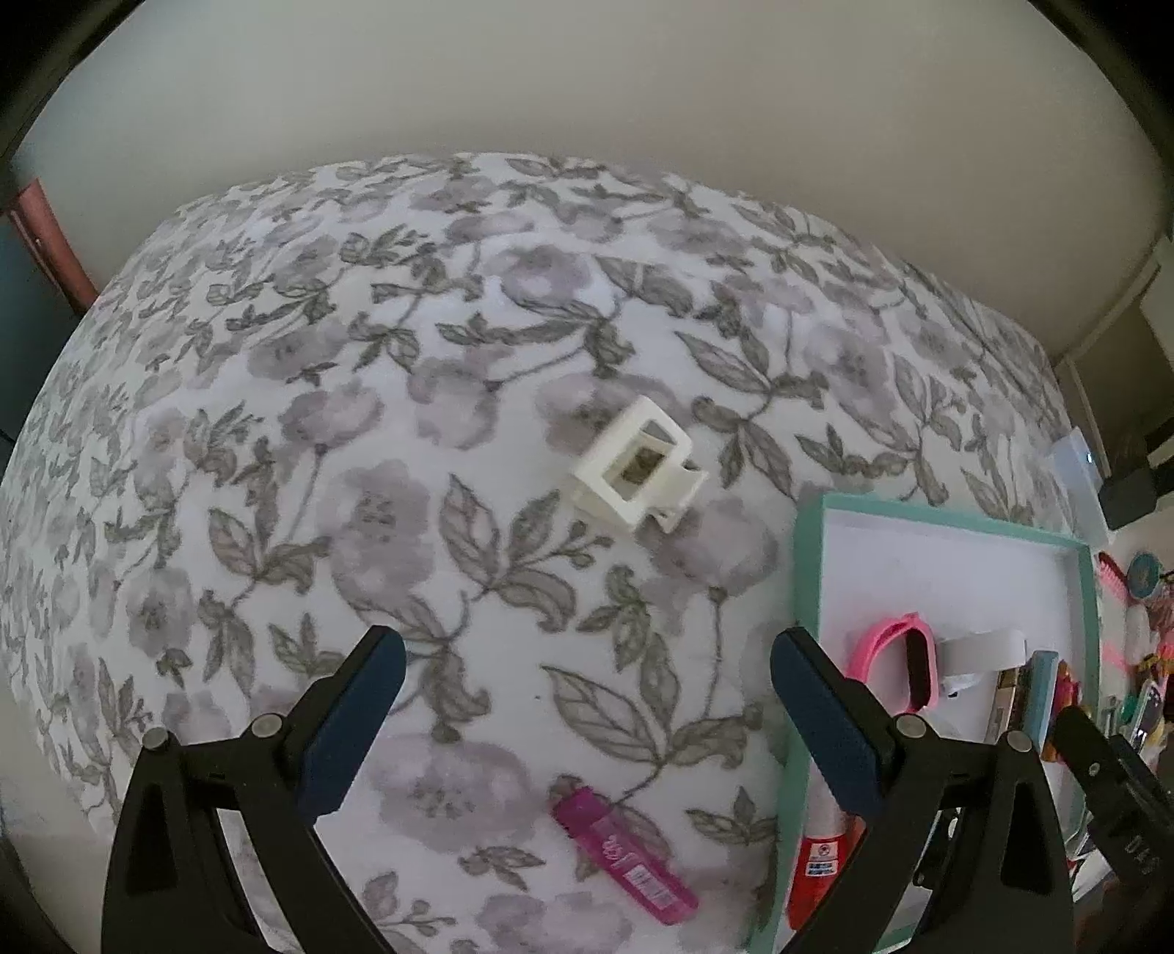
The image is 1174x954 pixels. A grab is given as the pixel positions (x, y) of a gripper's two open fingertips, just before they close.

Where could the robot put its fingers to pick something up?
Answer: [[583, 440], [702, 526]]

